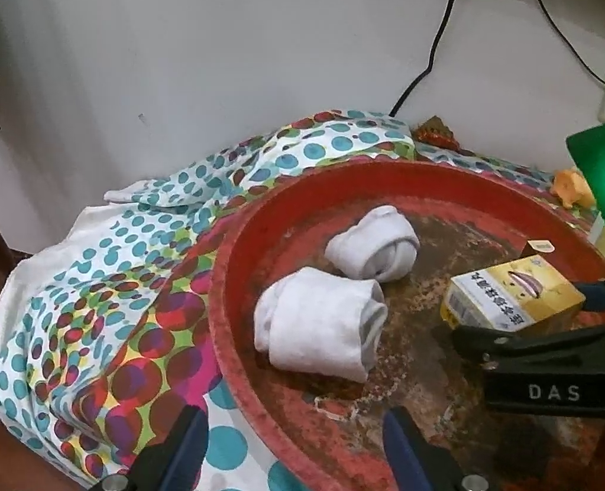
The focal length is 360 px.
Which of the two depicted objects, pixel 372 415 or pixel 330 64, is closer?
pixel 372 415

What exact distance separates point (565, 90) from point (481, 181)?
0.807 feet

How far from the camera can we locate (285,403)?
0.184 meters

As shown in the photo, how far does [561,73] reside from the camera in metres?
0.360

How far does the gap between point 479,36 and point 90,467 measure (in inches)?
26.90

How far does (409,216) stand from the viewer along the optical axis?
1.088ft

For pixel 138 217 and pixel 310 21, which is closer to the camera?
pixel 310 21

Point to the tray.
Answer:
(236,344)

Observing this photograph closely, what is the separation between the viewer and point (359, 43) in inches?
17.61

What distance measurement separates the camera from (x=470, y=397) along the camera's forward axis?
0.613 feet

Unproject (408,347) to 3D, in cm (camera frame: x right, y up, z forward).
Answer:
(6.8, -6.3, 21.7)

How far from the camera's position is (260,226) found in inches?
10.70

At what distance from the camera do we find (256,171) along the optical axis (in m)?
0.395

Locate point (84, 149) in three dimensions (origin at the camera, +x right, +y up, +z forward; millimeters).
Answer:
(-497, 247, 717)

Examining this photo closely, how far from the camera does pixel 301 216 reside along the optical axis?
0.314 m

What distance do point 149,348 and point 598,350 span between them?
0.799 feet

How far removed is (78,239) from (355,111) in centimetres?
49.1

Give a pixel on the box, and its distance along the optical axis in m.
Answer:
(513,294), 0.185 m

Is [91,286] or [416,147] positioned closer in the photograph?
[91,286]

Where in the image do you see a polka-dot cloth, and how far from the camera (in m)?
(87, 320), 0.350 m
